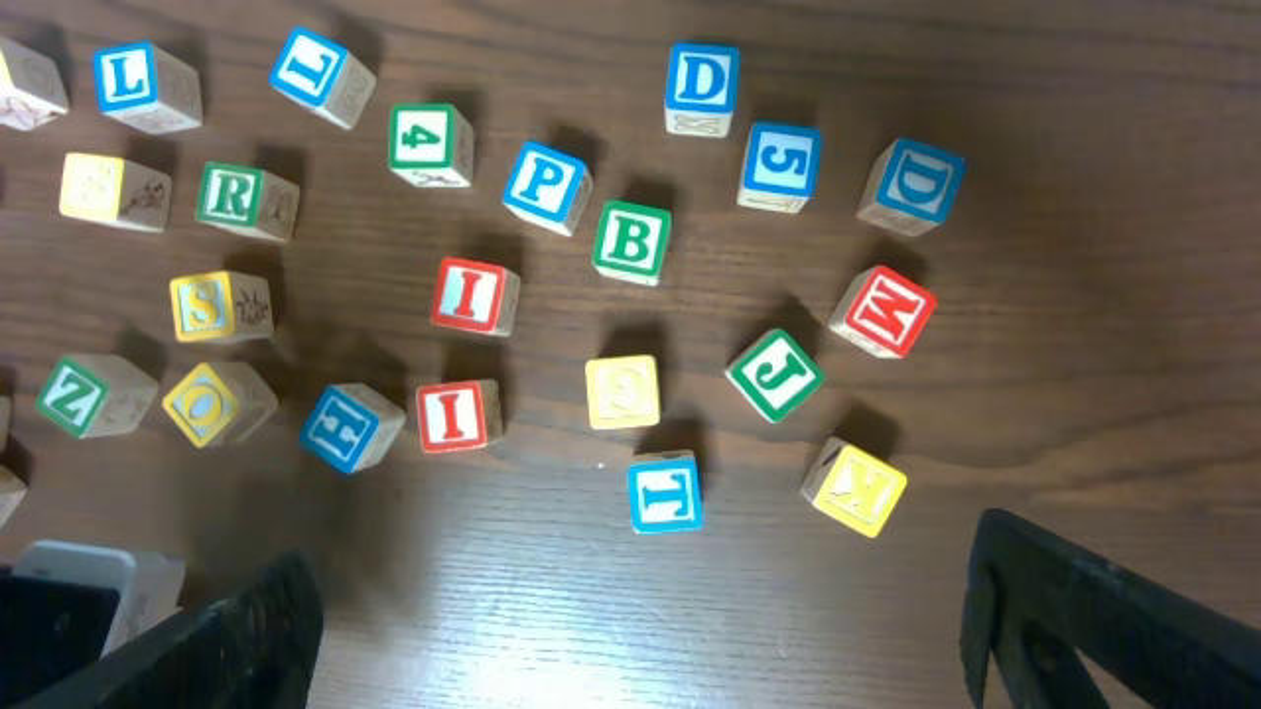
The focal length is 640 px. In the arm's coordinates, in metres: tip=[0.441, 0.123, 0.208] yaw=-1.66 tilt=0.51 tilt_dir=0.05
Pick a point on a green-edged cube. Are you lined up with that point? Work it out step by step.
Green-edged cube: pixel (633, 235)
Where the gripper would land: (658, 462)
Gap right in the picture ≈ -0.012 m
Gap up in the picture ≈ 0.098 m
Picture right, in the arm's axes = (cos(yaw), sin(yaw)) = (cos(-1.66), sin(-1.66)) = (-0.089, -0.996)
Picture up, in the arm's axes = (-sin(yaw), cos(yaw)) = (0.996, -0.089)
Move = gap right * picture right + gap up * picture up = -0.012 * (-0.089, -0.996) + 0.098 * (0.996, -0.089) = (0.099, 0.003) m
New position = tip + move = (0.441, 0.123) + (0.099, 0.003) = (0.540, 0.126) m
Length of the move = sqrt(0.099^2 + 0.003^2) = 0.099 m
Lined up (within 0.02 m)? 0.099 >= 0.02, so no
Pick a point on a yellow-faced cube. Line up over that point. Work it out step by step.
Yellow-faced cube: pixel (623, 402)
Where the gripper would land: (658, 462)
Gap right in the picture ≈ -0.015 m
Gap up in the picture ≈ 0.026 m
Picture right, in the arm's axes = (cos(yaw), sin(yaw)) = (cos(-1.66), sin(-1.66)) = (-0.089, -0.996)
Picture up, in the arm's axes = (-sin(yaw), cos(yaw)) = (0.996, -0.089)
Move = gap right * picture right + gap up * picture up = -0.015 * (-0.089, -0.996) + 0.026 * (0.996, -0.089) = (0.027, 0.013) m
New position = tip + move = (0.441, 0.123) + (0.027, 0.013) = (0.468, 0.136) m
Length of the move = sqrt(0.027^2 + 0.013^2) = 0.030 m
Lined up before the move (within 0.02 m)? 0.030 >= 0.02, so no
